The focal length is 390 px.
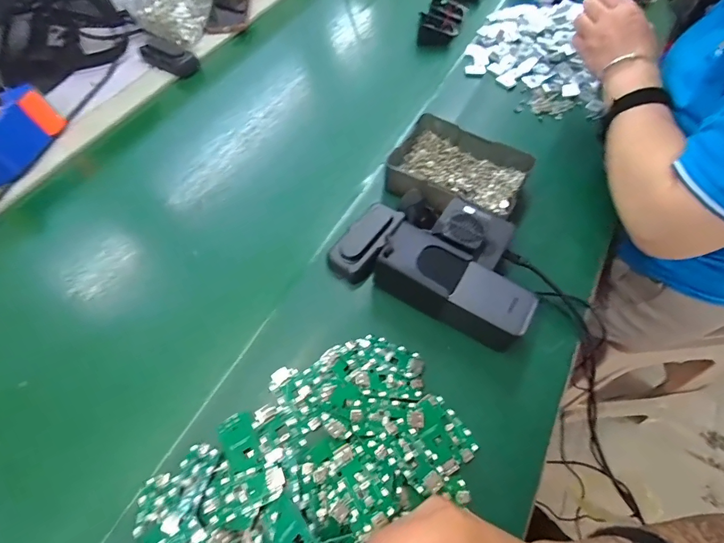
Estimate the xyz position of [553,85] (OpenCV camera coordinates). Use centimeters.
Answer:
(30.9, -29.8, 63.3)

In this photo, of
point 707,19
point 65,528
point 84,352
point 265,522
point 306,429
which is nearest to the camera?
point 265,522

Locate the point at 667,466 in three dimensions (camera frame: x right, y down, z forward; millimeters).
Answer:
(776, 495, 998)

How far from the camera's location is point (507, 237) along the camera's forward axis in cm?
43.6

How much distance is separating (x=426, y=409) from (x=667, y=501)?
1000mm

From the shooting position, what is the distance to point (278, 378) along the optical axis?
38.2 centimetres

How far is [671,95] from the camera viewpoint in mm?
442

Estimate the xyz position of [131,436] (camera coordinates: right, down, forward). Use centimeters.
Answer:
(-41.9, 30.0, 71.6)

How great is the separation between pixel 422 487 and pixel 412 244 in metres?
0.22

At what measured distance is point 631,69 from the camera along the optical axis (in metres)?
0.46

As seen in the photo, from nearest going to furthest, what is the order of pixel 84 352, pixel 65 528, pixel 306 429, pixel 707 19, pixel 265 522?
pixel 265 522
pixel 306 429
pixel 707 19
pixel 65 528
pixel 84 352

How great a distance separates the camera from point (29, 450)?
1.902 feet

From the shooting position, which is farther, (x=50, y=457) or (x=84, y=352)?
(x=84, y=352)

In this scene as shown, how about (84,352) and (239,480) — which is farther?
(84,352)

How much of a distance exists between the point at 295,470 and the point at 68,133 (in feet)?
1.94

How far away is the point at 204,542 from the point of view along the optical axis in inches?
11.78

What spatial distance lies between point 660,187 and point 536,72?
0.35m

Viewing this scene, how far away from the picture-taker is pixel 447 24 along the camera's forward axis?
70.3 cm

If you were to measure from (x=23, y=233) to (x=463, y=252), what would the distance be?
0.64m

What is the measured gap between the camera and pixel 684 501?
951 mm

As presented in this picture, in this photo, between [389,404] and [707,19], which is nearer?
[389,404]

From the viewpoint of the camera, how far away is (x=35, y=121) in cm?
54.9

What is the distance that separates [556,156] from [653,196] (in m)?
0.17
